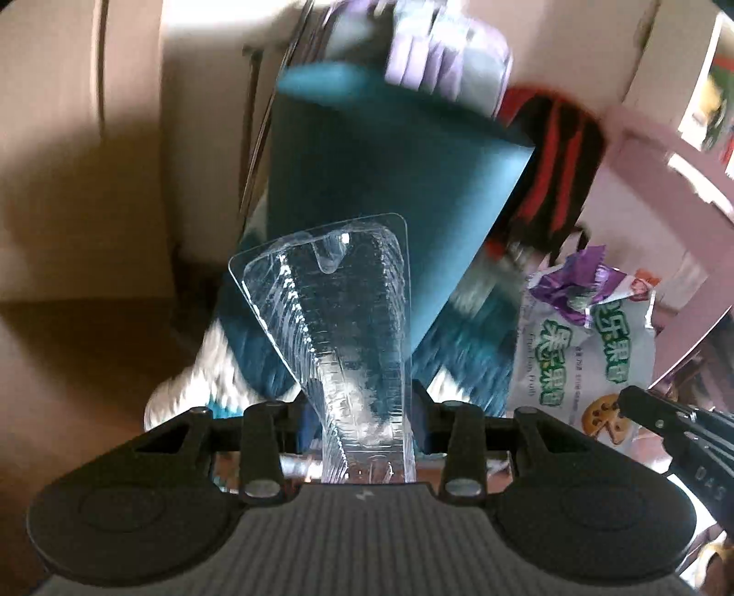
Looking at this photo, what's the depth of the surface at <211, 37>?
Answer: About 47.6 centimeters from the camera.
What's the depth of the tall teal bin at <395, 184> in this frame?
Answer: Its depth is about 23.7 centimeters.
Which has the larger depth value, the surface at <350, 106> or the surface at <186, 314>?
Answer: The farther one is the surface at <186, 314>.
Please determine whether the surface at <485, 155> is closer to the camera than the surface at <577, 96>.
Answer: yes
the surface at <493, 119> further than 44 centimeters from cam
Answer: no
